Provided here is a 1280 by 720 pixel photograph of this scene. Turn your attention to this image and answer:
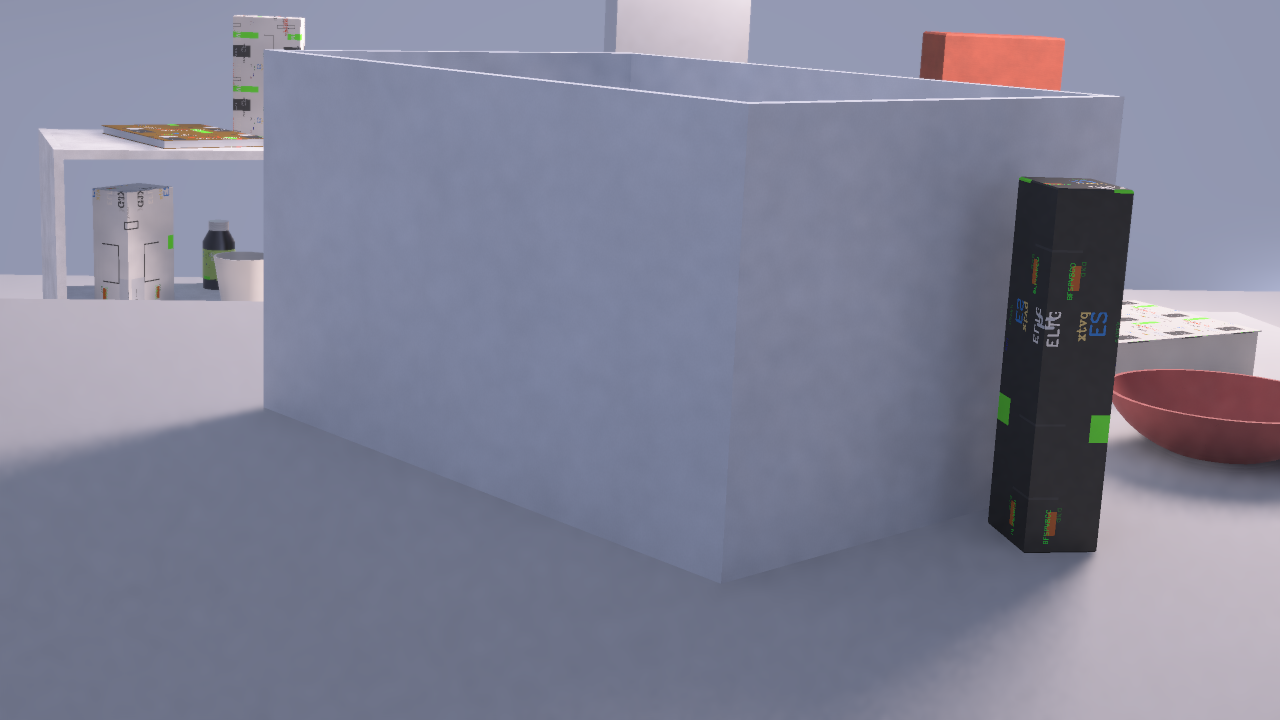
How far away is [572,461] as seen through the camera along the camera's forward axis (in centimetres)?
87.7

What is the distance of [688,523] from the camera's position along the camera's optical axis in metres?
0.820

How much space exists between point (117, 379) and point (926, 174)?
1.876 ft

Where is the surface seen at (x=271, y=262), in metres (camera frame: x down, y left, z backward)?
(-0.059, 0.224, -1.066)

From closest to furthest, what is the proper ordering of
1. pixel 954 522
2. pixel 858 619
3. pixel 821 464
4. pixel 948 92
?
1. pixel 858 619
2. pixel 821 464
3. pixel 954 522
4. pixel 948 92

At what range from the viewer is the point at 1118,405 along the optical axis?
1079 millimetres

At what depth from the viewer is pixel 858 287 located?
32.95 inches

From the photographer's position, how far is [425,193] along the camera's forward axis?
943mm

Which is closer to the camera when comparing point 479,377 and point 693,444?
point 693,444

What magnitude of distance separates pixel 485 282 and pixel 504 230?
3.3 centimetres

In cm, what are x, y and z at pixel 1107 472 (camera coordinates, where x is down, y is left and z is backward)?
(6.6, -27.5, -103.1)

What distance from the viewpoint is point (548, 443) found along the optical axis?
0.890 metres

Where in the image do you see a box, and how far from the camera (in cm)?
(1059, 362), 85.4 cm

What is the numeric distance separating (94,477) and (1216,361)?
80.5 centimetres

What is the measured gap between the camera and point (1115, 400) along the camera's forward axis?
3.545 ft

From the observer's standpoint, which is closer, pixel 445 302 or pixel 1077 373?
pixel 1077 373

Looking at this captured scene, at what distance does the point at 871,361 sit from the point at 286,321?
388mm

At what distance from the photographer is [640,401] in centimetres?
83.5
